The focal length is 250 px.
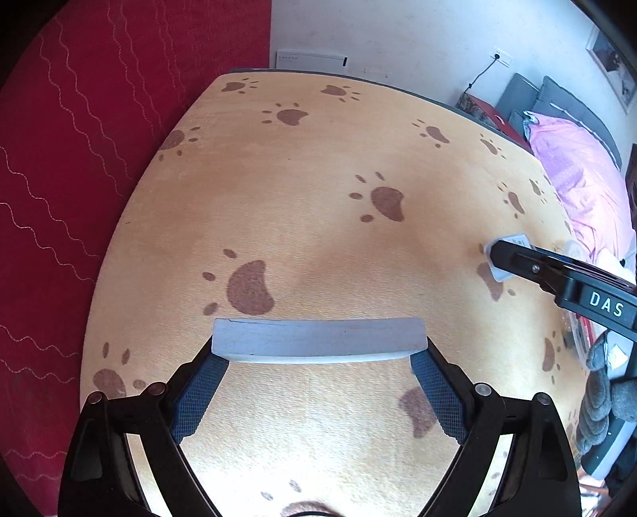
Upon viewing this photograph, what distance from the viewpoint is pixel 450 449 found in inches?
5.86

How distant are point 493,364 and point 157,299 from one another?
31.1 cm

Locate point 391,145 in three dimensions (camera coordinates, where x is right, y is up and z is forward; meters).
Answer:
(0.091, 0.158, 0.274)

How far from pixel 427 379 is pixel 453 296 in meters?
0.14

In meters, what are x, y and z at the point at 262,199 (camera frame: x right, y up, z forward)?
(-0.052, 0.065, 0.217)

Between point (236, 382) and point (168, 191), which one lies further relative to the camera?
point (168, 191)

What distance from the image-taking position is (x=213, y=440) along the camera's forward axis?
0.14m

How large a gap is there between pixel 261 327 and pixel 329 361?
32 mm

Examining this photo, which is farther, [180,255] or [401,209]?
[401,209]

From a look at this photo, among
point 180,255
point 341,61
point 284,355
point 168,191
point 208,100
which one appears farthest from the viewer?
point 341,61

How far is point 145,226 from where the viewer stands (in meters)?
0.19

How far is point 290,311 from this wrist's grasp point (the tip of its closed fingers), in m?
0.06

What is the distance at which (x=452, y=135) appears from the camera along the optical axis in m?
0.32

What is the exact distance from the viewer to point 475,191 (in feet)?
0.88

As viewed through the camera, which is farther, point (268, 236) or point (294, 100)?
point (294, 100)

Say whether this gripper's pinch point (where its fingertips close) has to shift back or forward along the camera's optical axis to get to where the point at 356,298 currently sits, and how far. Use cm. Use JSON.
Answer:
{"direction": "forward", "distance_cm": 6.2}

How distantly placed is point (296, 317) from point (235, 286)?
2.08 inches

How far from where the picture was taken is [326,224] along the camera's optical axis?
214 millimetres

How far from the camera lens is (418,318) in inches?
4.01

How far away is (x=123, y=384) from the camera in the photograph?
0.444 ft

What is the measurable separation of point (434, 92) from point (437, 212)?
153.5 centimetres

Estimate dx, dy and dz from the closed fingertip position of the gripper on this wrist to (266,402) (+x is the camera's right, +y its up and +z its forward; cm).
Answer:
(-3.7, -5.9, 2.3)

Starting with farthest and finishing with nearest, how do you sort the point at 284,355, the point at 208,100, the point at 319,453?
the point at 208,100
the point at 319,453
the point at 284,355

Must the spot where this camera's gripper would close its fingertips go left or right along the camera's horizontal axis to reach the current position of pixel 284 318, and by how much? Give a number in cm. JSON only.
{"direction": "left", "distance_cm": 2.6}

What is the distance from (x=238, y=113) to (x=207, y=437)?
362 millimetres

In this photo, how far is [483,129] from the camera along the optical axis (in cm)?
37.0

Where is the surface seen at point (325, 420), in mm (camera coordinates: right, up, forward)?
(4, -109, 153)
